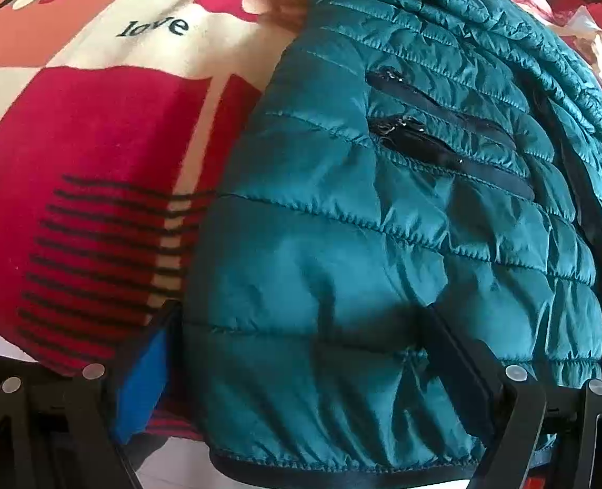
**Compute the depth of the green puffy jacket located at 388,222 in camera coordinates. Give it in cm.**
11.7 cm

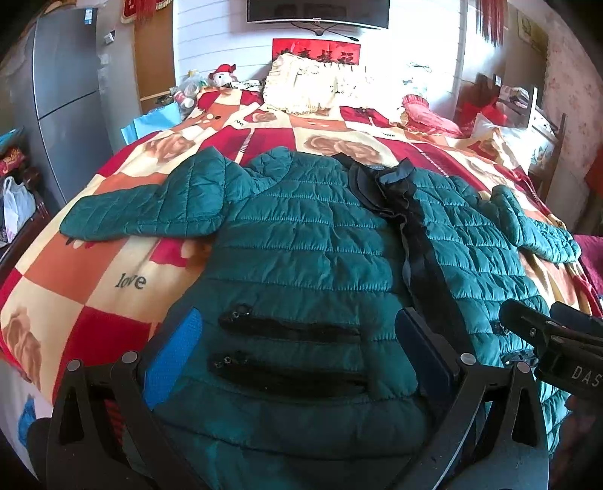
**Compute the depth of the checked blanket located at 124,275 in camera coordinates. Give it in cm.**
23.8 cm

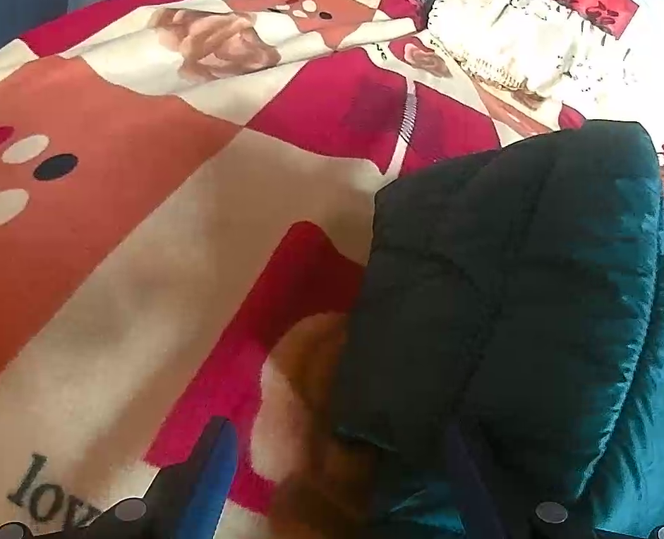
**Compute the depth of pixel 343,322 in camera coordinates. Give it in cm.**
22.6 cm

